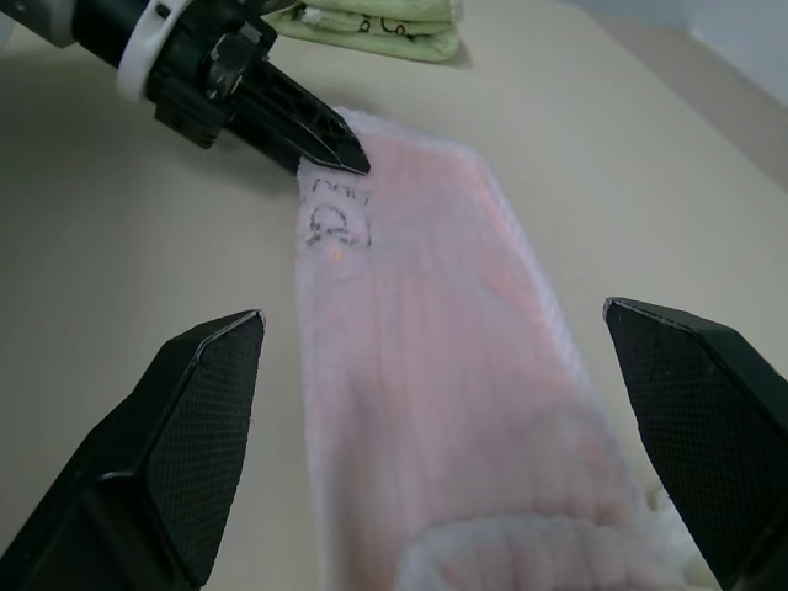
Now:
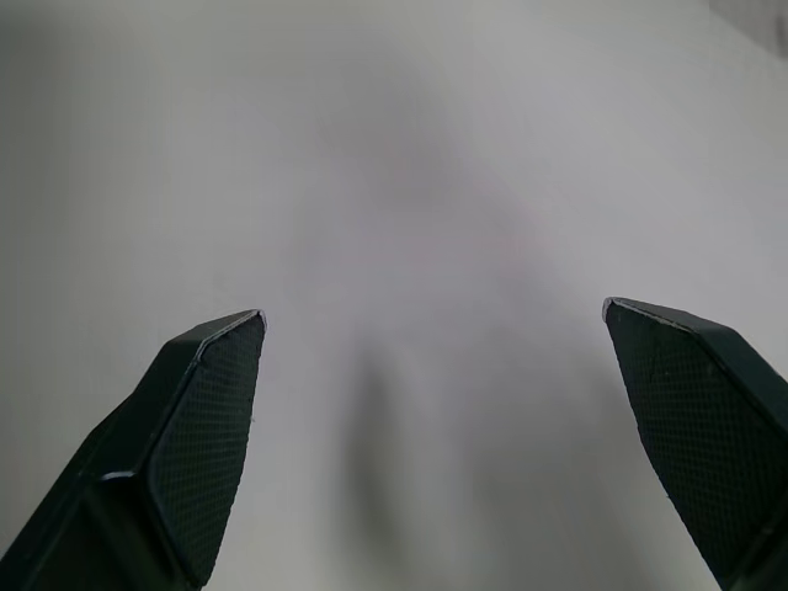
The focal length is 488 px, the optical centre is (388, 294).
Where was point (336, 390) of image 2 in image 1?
[389, 542]
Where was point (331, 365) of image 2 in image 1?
[386, 512]
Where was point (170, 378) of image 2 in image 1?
on the gripper
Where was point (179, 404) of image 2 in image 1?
on the gripper
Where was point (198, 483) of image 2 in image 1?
on the gripper
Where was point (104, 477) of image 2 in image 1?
on the gripper
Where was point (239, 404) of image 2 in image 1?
on the gripper
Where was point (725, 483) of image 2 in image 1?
on the gripper
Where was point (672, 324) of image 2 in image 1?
on the gripper
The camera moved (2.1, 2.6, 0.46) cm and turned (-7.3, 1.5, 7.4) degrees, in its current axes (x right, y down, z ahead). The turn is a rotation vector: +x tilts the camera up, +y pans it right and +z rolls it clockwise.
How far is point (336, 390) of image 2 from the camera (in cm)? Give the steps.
In image 1: (389, 542)
Lens distortion: small
With the camera's turn undone = (389, 542) rotated by (7.3, -1.5, -7.4) degrees = (403, 467)
Parallax in y = 467 - 390 = 77 px
Pixels from centre = 467 - 294 = 173 px
Depth = (focal length × move down - pixels from centre × move ahead) / parallax = (488 × 2.6 - 173 × 0.46) / 77 = (1268.8 - 79.58) / 77 = 1189.22 / 77 = 15.4 cm
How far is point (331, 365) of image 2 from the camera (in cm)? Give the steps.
In image 1: (386, 512)
Lens distortion: small
With the camera's turn undone = (386, 512) rotated by (7.3, -1.5, -7.4) degrees = (397, 441)
Parallax in y = 441 - 365 = 76 px
Pixels from centre = 441 - 294 = 147 px
Depth = (focal length × move down - pixels from centre × move ahead) / parallax = (488 × 2.6 - 147 × 0.46) / 76 = (1268.8 - 67.62) / 76 = 1201.18 / 76 = 15.8 cm
